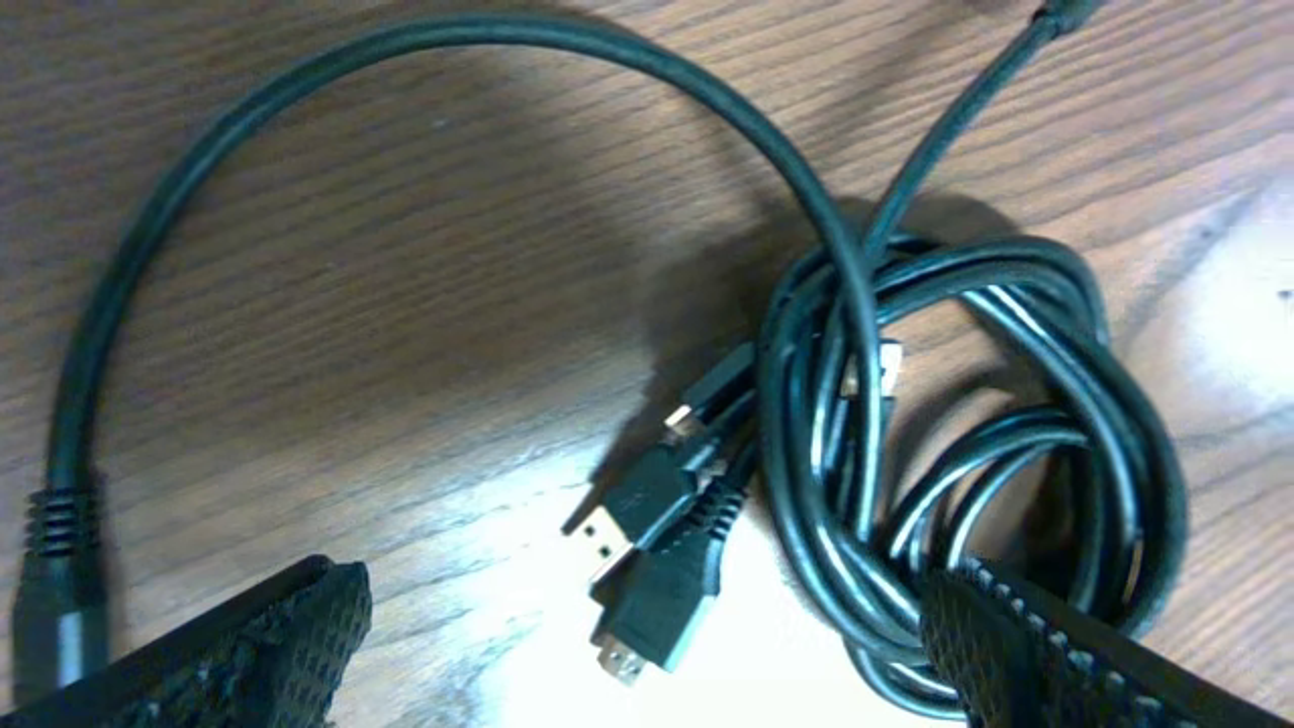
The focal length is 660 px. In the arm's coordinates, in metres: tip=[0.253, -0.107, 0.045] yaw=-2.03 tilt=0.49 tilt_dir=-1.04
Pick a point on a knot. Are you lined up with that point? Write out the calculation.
Knot: pixel (858, 304)
Spot straight below the gripper: (577, 499)
Error right in the picture ≈ 0.049 m
Error up in the picture ≈ 0.045 m
Picture right, in the arm's axes = (cos(yaw), sin(yaw)) = (cos(-2.03), sin(-2.03)) = (-0.443, -0.896)
Picture up, in the arm's axes = (-sin(yaw), cos(yaw)) = (0.896, -0.443)
Move = error right * picture right + error up * picture up = 0.049 * (-0.443, -0.896) + 0.045 * (0.896, -0.443) = (0.019, -0.064) m
New position = tip + move = (0.253, -0.107) + (0.019, -0.064) = (0.272, -0.171) m
Length of the move = sqrt(0.019^2 + (-0.064)^2) = 0.067 m
Lined up (within 0.02 m)? 0.067 >= 0.02, so no
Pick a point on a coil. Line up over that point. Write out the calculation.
Coil: pixel (993, 486)
Spot straight below the gripper: (577, 499)
Error right in the picture ≈ 0.107 m
Error up in the picture ≈ 0.000 m
Picture right, in the arm's axes = (cos(yaw), sin(yaw)) = (cos(-2.03), sin(-2.03)) = (-0.443, -0.896)
Picture up, in the arm's axes = (-sin(yaw), cos(yaw)) = (0.896, -0.443)
Move = error right * picture right + error up * picture up = 0.107 * (-0.443, -0.896) + 0.000 * (0.896, -0.443) = (-0.047, -0.096) m
New position = tip + move = (0.253, -0.107) + (-0.047, -0.096) = (0.206, -0.203) m
Length of the move = sqrt((-0.047)^2 + (-0.096)^2) = 0.107 m
Lined up before moving (within 0.02 m)? 0.107 >= 0.02, so no
